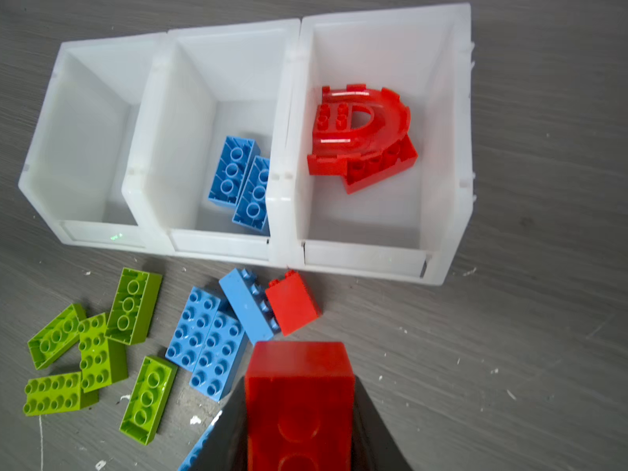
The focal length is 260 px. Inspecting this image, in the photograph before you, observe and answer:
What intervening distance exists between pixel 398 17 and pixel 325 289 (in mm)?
207

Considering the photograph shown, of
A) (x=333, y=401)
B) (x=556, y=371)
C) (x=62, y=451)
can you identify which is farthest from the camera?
(x=62, y=451)

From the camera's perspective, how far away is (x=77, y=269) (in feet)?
0.937

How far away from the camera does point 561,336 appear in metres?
0.212

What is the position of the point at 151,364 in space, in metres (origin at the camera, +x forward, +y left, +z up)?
(0.245, 0.156, -0.116)

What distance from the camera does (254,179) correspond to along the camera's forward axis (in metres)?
0.251

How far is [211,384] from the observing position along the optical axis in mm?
218

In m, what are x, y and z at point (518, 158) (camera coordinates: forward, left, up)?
(0.244, -0.180, 0.063)

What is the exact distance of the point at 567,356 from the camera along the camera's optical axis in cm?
20.9

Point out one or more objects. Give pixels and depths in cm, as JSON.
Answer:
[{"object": "red brick", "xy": [297, 391], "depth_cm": 7.3}, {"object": "containers", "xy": [285, 122], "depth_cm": 18.8}]

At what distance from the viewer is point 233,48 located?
0.225 metres

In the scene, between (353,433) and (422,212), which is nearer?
(353,433)

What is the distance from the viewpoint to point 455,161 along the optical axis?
0.550ft

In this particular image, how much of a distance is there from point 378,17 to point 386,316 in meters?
0.218

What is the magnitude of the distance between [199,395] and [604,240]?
363 mm

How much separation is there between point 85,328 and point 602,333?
17.36 inches

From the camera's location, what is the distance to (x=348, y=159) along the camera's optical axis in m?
0.205

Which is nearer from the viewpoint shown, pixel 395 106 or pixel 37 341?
pixel 395 106
